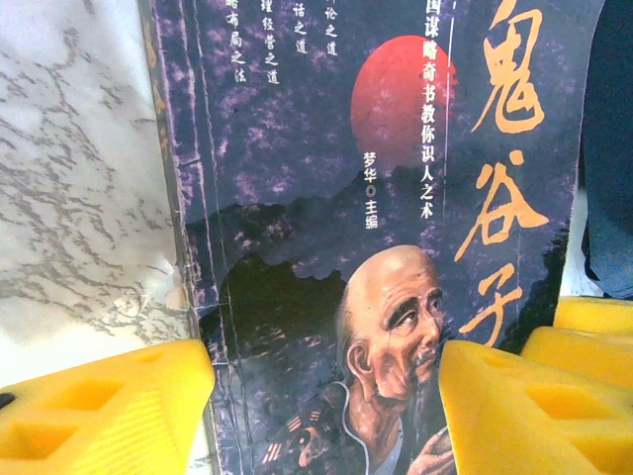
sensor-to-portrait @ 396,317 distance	12.0 cm.
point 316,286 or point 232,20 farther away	Point 316,286.
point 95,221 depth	8.3 cm.
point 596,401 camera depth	6.3 cm.
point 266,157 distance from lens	8.9 cm.
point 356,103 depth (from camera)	9.7 cm.
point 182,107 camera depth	7.8 cm.
